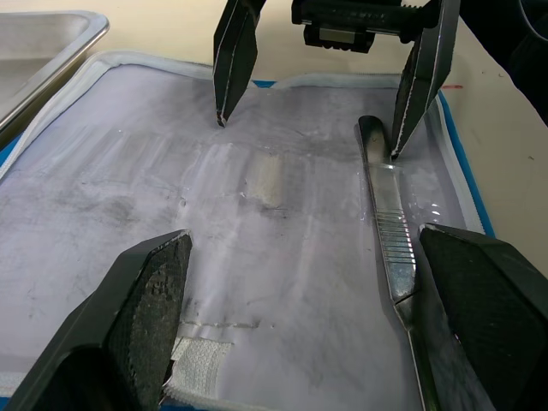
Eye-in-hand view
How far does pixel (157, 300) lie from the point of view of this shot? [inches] 2.8 in
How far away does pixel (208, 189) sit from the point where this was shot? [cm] 12.2 cm
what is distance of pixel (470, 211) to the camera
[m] 0.108 m
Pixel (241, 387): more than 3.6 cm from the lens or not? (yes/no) yes
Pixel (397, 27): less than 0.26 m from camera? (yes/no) yes
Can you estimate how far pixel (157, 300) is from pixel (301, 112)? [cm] 11.3 cm
